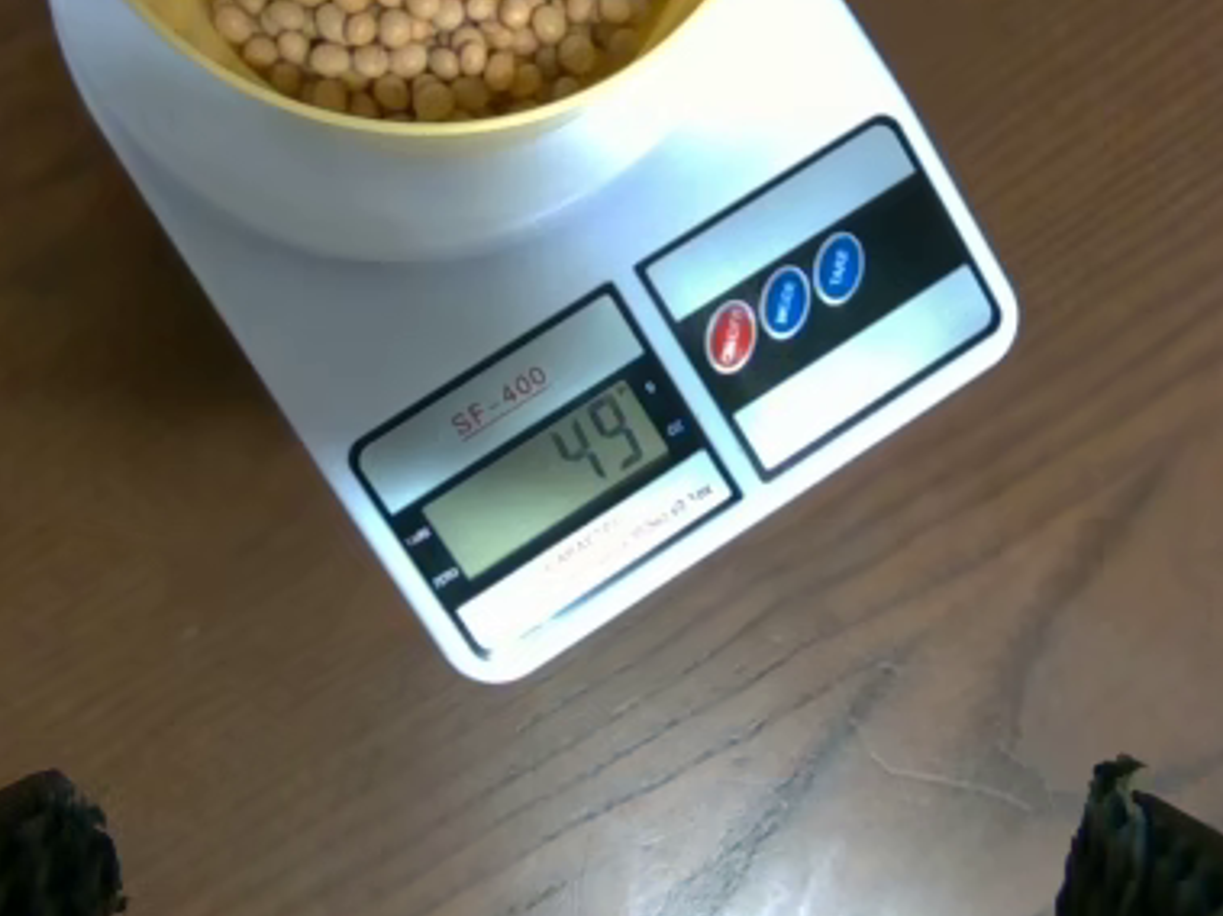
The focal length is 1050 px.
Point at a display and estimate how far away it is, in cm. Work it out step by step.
Location: (546, 478)
Edge pixels: (443, 545), (647, 415)
Size in pixels = √((647 − 443)² + (545 − 415)²) = 242 px
Real size ≈ 5.2 cm
Depth = focal length × real size / size in pixels = 1050 × 5.2 / 242 = 22.6 cm
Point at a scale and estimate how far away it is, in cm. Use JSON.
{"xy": [569, 398], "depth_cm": 22.5}
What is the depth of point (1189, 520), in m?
0.26
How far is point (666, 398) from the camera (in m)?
0.23
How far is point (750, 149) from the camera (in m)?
0.23
